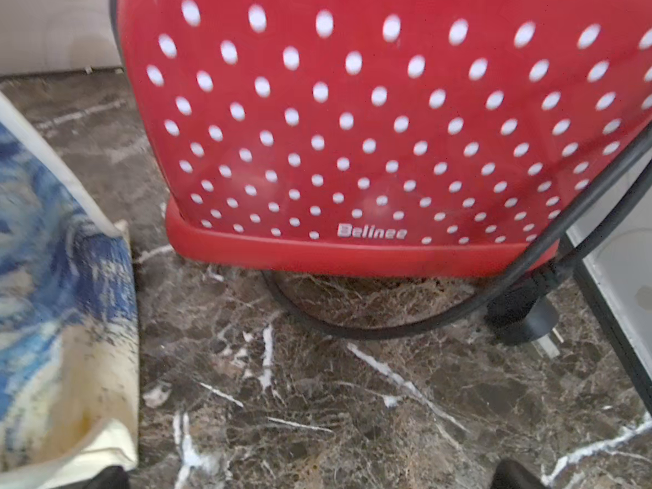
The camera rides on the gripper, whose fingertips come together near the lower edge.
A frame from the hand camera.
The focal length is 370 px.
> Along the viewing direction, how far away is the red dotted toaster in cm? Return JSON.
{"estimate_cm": 15.2}
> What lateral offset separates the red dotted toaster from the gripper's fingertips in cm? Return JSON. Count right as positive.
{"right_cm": 3.0}
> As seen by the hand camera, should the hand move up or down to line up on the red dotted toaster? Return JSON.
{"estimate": "up"}
